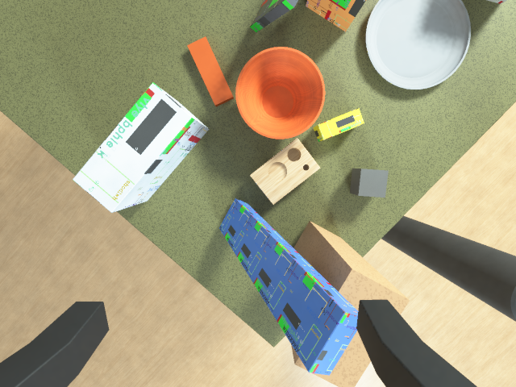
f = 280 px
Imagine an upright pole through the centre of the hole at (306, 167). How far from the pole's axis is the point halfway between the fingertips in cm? About 8 cm.
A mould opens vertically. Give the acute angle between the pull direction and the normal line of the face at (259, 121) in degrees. About 57°.
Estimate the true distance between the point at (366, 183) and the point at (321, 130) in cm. About 9 cm.
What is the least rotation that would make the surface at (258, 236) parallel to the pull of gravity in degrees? About 26°.
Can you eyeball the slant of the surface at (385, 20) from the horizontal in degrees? About 1°.
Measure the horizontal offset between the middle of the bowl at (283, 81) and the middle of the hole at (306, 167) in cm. About 9 cm.
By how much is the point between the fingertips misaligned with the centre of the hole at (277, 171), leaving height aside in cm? About 5 cm.
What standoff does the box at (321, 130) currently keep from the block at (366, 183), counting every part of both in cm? About 5 cm.
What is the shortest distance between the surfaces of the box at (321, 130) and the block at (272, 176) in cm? About 2 cm.
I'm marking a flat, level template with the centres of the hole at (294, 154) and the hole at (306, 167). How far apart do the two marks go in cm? About 2 cm.
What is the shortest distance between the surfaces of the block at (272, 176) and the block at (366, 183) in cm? About 5 cm.
